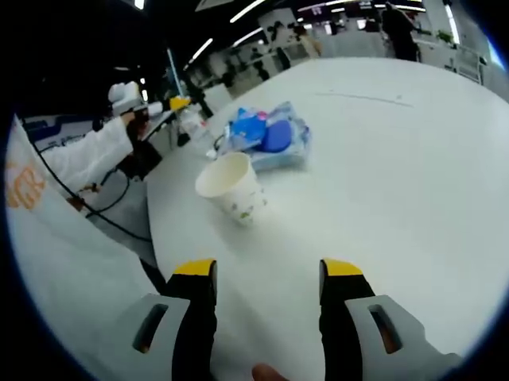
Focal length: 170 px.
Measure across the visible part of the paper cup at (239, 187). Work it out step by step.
Actual size ≈ 8.8 cm
Edge pixels: (208, 165), (265, 205)
Size in the image = √((265 - 208)² + (205 - 165)²) = 70 px
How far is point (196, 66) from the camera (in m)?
3.456
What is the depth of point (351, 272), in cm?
8.0
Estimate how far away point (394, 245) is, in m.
0.122
